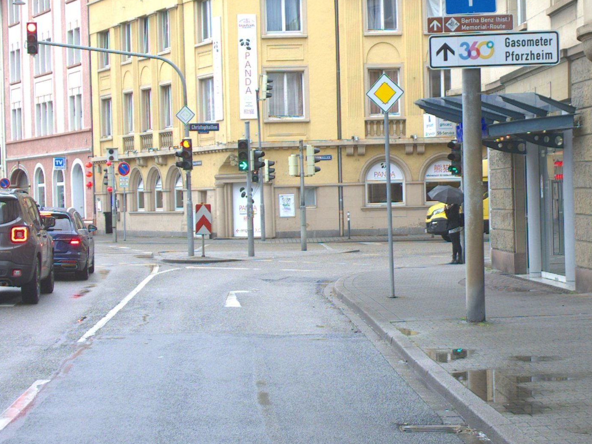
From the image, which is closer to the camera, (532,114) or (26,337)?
(26,337)

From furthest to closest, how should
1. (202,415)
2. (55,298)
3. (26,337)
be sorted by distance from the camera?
(55,298), (26,337), (202,415)

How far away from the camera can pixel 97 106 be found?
2867 inches

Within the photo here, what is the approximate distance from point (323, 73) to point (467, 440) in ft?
156

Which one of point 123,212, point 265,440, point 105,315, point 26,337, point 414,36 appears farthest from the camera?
point 123,212

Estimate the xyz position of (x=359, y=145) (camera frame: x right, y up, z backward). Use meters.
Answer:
(2.50, 2.98, -57.18)

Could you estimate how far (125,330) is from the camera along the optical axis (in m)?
17.0

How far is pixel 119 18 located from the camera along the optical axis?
227 ft

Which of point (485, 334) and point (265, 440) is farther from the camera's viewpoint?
point (485, 334)

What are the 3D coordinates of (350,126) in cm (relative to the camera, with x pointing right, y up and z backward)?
(216, 371, -5727)

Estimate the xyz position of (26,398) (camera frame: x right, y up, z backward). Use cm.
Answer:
(-210, -136, -1136)

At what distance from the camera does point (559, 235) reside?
1002 inches

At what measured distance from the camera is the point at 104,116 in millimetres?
71987

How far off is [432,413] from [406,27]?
47.2 meters

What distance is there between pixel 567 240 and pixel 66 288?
934cm

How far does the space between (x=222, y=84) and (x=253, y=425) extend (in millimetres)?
49656

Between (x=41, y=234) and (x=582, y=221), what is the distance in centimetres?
835

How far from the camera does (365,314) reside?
19.7 m

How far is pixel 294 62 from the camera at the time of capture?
5716cm

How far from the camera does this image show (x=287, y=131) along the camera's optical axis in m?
57.2

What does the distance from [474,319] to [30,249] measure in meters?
6.96

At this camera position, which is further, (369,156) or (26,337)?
(369,156)

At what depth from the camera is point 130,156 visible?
193 ft
